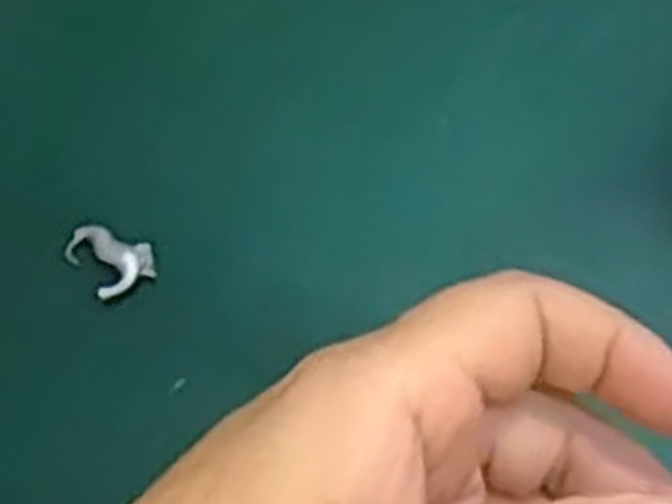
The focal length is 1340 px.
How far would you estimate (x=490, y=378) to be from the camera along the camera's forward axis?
0.762 ft

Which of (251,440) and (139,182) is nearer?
(251,440)

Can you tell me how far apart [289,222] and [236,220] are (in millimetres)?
13

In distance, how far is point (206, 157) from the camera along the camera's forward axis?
34.7cm

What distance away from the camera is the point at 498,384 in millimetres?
234

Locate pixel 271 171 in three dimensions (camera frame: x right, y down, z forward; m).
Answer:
(-0.016, -0.020, 0.348)

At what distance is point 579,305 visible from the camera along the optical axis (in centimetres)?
23.8

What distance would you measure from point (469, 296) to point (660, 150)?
12.6cm

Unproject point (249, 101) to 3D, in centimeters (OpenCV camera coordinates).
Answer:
(-2.2, -3.9, 35.1)

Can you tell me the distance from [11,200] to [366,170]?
89 mm

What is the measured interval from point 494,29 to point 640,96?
0.138ft

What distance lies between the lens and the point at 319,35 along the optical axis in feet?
1.17

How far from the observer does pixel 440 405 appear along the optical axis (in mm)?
224

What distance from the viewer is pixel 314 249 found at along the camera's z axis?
343 mm

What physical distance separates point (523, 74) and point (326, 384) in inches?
6.09

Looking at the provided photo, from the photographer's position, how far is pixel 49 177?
34.0 cm

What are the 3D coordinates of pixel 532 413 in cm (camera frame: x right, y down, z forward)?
(3.7, 3.1, 25.1)

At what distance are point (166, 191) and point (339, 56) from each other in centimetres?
5.8

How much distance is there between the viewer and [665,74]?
13.52 inches
